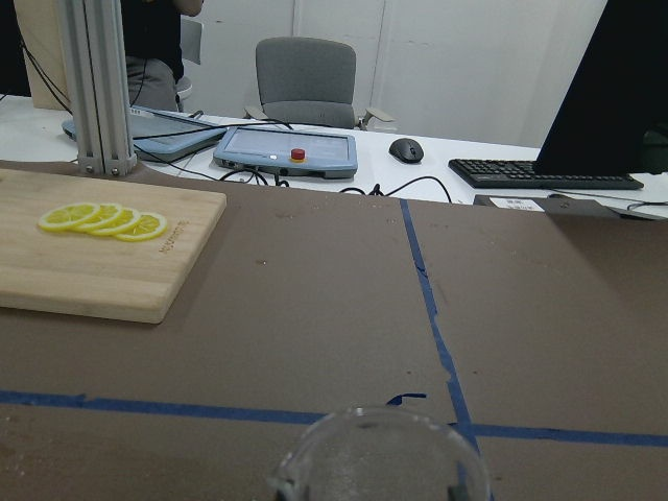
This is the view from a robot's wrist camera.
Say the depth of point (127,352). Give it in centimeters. 37.0cm, roughly.
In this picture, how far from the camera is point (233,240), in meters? Roughly 0.534m from the viewpoint.
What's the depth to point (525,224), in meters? 0.651m or so.
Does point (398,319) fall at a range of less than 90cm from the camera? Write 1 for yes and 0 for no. 1
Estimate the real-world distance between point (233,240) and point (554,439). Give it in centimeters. Approximately 36.1cm.
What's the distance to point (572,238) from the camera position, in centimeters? About 63.1cm.
